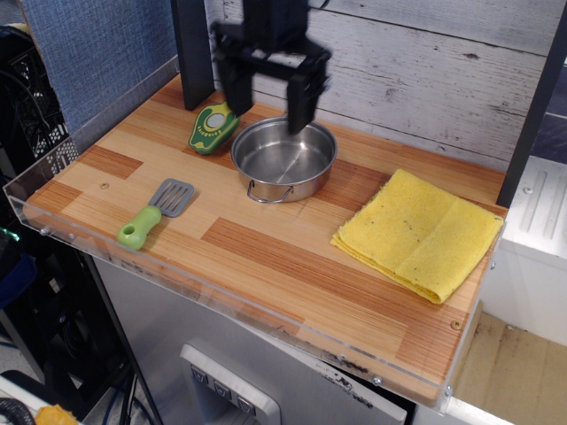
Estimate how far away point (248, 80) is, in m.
0.432
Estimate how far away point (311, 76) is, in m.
0.379
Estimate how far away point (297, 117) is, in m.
0.395
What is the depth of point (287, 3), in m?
0.368
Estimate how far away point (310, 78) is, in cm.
37.9
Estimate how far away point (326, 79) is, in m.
0.378
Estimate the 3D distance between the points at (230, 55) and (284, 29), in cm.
5.2
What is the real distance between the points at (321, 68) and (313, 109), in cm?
4.5
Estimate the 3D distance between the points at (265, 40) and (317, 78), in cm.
4.5
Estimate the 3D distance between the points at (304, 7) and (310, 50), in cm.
3.9
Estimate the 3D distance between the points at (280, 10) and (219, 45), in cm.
6.9
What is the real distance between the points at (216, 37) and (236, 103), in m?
0.051
